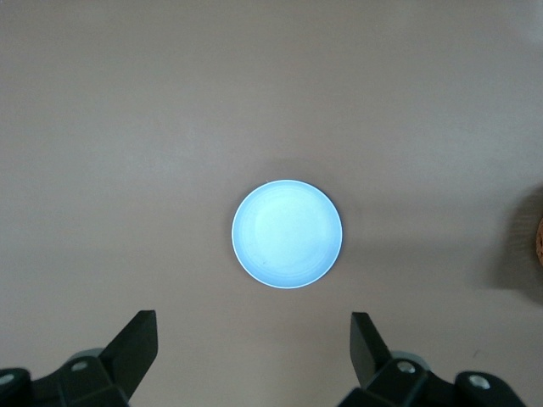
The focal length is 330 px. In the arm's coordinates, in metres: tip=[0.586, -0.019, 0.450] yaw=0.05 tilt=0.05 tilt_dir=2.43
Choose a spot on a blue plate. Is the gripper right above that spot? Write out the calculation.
Blue plate: pixel (287, 235)
Going straight down, the gripper lands at: (278, 228)
Offset right in the image ≈ 0.016 m
Offset up in the image ≈ -0.013 m
Image right, in the arm's axes = (cos(yaw), sin(yaw)) = (cos(0.05), sin(0.05)) = (0.999, 0.050)
Image up, in the arm's axes = (-sin(yaw), cos(yaw)) = (-0.050, 0.999)
Move = offset right × image right + offset up × image up = 0.016 × (0.999, 0.050) + (-0.013) × (-0.050, 0.999) = (0.017, -0.012) m
New position = tip + move = (0.586, -0.019) + (0.017, -0.012) = (0.603, -0.031) m
Distance to move = √(0.017² + (-0.012)²) = 0.021 m
Lined up (within 0.02 m)? 0.021 ≥ 0.02, so no
